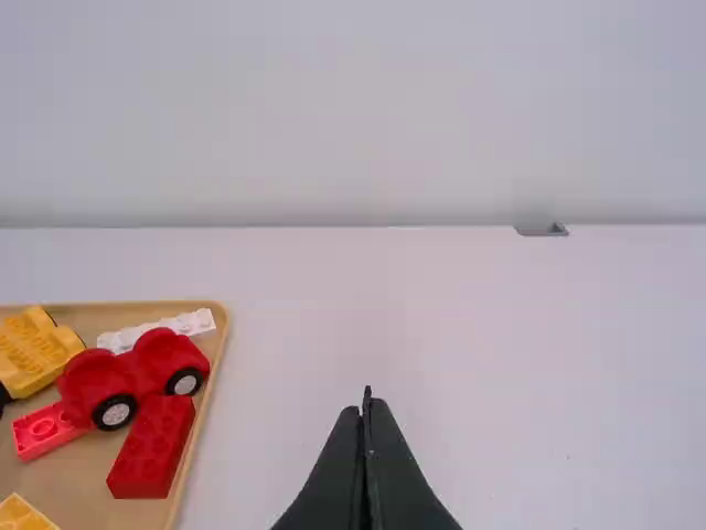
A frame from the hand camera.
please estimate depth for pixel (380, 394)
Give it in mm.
336 millimeters
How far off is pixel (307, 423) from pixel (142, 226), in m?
0.418 meters
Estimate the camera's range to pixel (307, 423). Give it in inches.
12.3 inches
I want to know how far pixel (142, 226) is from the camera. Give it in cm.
59.0 centimeters
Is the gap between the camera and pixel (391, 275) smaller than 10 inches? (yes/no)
no
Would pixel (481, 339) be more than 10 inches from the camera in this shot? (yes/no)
yes
